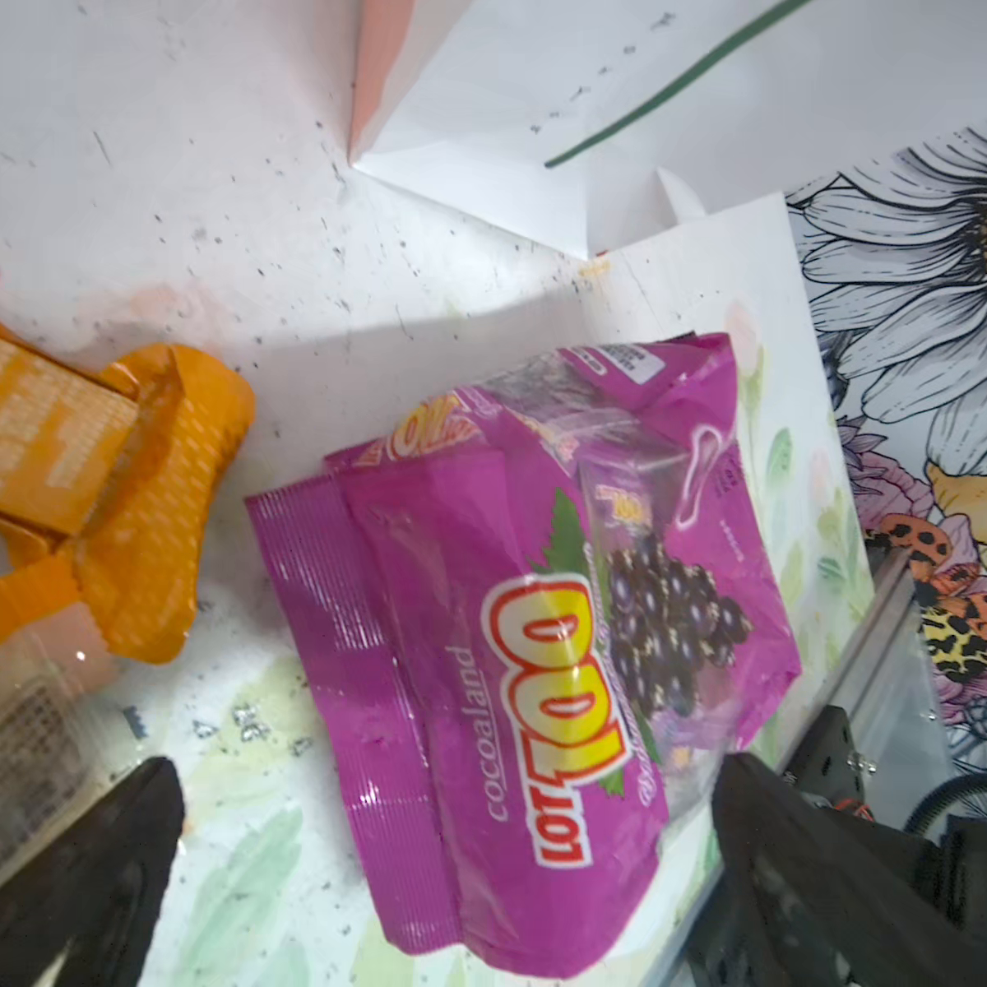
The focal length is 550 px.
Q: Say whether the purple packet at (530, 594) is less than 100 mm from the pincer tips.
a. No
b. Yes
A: b.
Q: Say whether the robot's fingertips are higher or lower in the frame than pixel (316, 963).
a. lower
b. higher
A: b.
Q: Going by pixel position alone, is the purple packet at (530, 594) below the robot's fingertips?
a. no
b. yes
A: a.
